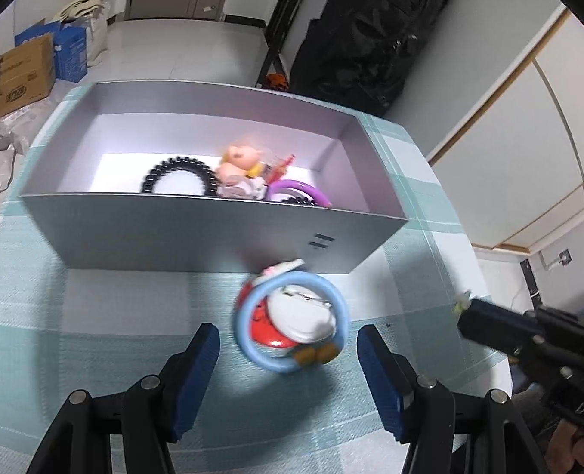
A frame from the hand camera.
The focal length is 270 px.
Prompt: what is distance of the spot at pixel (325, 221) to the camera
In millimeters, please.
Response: Approximately 115 millimeters.

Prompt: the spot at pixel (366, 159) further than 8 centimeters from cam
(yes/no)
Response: yes

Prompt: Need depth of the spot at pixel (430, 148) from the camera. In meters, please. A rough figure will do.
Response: The spot at pixel (430, 148) sits about 0.40 meters away.

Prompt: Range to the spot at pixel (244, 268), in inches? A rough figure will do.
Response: 6 inches or so.

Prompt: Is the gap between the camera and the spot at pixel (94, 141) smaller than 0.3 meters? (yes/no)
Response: yes

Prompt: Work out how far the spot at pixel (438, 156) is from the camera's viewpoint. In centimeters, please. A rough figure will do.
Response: I'd say 41 centimeters.

